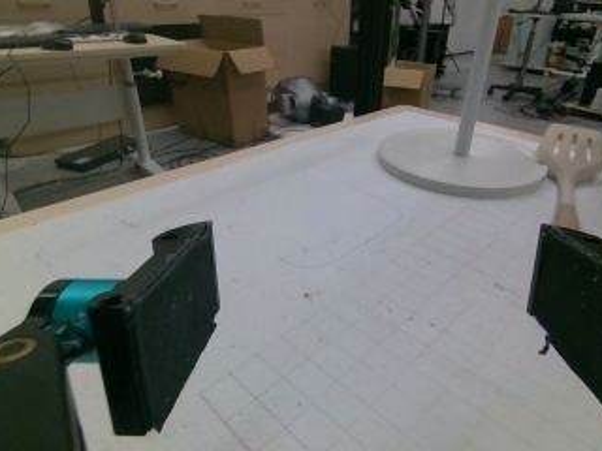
- i need the depth for the spatula located at <570, 164>
Measure in cm. A rough figure will do. Spell it out.
- forty-six centimetres
- What's the distance from my viewpoint to the surface at <19, 149>? Measure in cm. A rough figure will do. Spell it out.
- two hundred thirty-two centimetres
- Depth estimate for the surface at <582, 94>, please. Measure in cm. A rough figure will do. Spell it out.
- two hundred ninety centimetres
